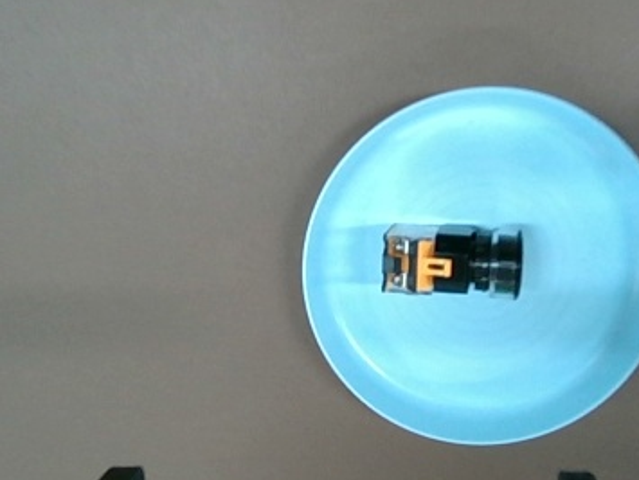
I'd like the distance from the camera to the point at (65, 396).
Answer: 398 mm
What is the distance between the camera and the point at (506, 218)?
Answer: 351 mm
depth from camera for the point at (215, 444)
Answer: 396 mm
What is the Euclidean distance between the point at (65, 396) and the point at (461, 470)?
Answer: 223 mm
